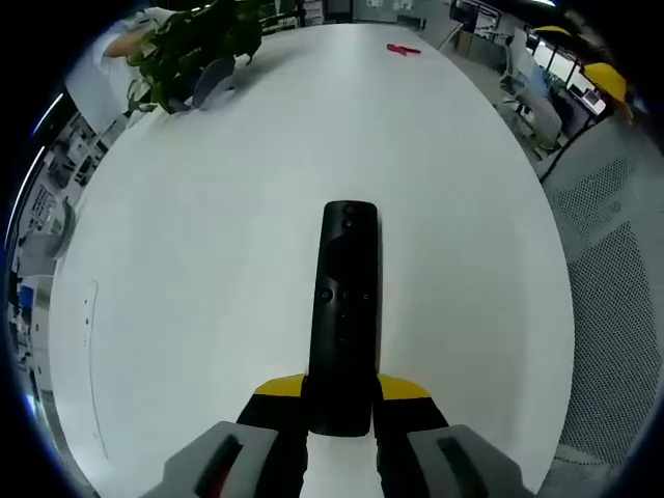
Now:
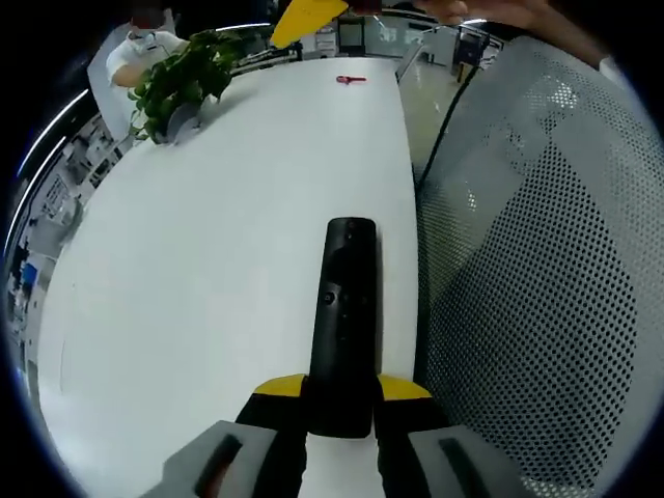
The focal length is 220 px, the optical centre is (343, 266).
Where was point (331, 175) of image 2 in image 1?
[490, 178]
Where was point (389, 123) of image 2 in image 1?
[490, 116]
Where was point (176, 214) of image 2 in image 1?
[285, 207]
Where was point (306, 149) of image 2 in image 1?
[442, 136]
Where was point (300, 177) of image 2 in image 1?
[464, 175]
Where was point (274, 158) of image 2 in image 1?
[411, 139]
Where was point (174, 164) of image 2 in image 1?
[221, 133]
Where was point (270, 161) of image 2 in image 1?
[409, 143]
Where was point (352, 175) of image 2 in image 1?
[505, 181]
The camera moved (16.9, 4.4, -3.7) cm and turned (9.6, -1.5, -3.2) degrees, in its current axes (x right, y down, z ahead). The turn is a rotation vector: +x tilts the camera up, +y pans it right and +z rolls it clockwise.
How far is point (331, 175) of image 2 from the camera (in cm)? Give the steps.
In image 1: (490, 178)
Lens distortion: too large to triangulate
Depth ~ 21.5 cm
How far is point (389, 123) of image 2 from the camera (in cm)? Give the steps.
In image 1: (490, 116)
Lens distortion: too large to triangulate
Depth ~ 28.0 cm
